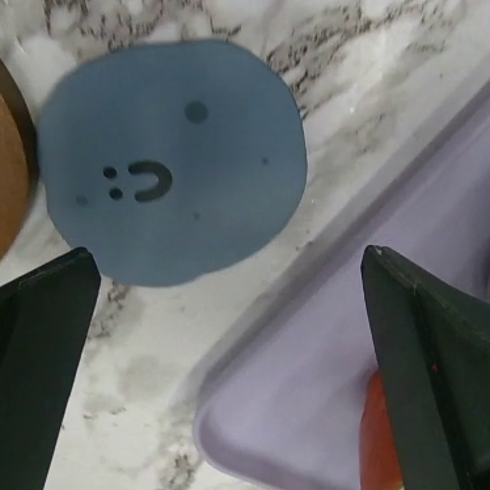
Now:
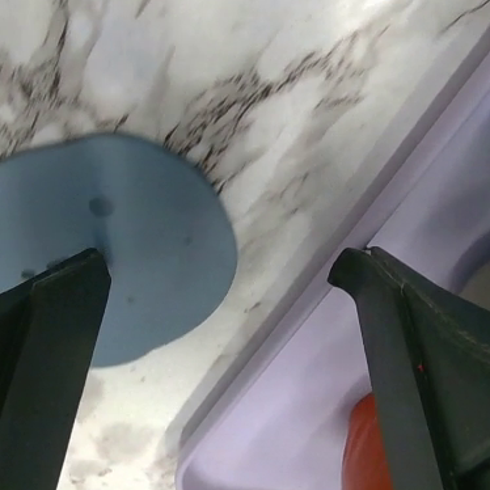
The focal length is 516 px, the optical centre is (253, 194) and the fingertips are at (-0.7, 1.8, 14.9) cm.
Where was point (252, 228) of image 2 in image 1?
[323, 162]
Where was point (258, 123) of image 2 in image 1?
[352, 56]
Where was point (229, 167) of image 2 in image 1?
[317, 95]
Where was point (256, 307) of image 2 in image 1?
[307, 246]
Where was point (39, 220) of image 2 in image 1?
[135, 117]
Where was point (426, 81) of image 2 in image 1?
out of view
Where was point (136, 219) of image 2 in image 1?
[224, 131]
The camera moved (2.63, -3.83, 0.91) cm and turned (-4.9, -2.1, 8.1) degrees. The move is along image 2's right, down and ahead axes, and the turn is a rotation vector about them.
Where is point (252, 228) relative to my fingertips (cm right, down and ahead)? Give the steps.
In image 1: (323, 162)
Lens distortion: small
Corrected for the turn = (323, 162) rotated by (4.9, 2.1, -8.1) degrees = (335, 106)
Parallax in y = 106 − 228 = -122 px
Pixels from centre = 106 − 194 = -88 px
Depth = (focal length × move down − pixels from centre × move ahead) / parallax = (516 × (-3.83) − (-88) × 0.91) / (-122) = (-1976.28 − (-80.08)) / (-122) = -1896.2 / (-122) = 15.5 cm
Right of the camera = (x − centre x) × depth / focal length = (252 − 253) × 15.5 / 516 = 0.0 cm
Down from the camera = (y − centre y) × depth / focal length = (228 − 194) × 15.5 / 516 = 1.0 cm
Offset = (right, down, depth) − fingertips = (0.0, 1.0, 15.5) − (-0.7, 1.8, 14.9) = (0.7, -0.8, 0.6) cm
Between the fingers? maybe
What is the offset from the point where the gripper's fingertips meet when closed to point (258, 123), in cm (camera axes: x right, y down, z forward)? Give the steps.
In image 1: (352, 56)
Lens distortion: small
Corrected for the turn = (352, 56) rotated by (4.9, 2.1, -8.1) degrees = (350, -8)
Parallax in y = -8 − 123 = -131 px
Pixels from centre = -8 − 194 = -202 px
Depth = (focal length × move down − pixels from centre × move ahead) / parallax = (516 × (-3.83) − (-202) × 0.91) / (-131) = (-1976.28 − (-183.82)) / (-131) = -1792.46 / (-131) = 13.7 cm
Right of the camera = (x − centre x) × depth / focal length = (258 − 253) × 13.7 / 516 = 0.1 cm
Down from the camera = (y − centre y) × depth / focal length = (123 − 194) × 13.7 / 516 = -1.9 cm
Offset = (right, down, depth) − fingertips = (0.1, -1.9, 13.7) − (-0.7, 1.8, 14.9) = (0.8, -3.7, -1.2) cm
Between the fingers? no
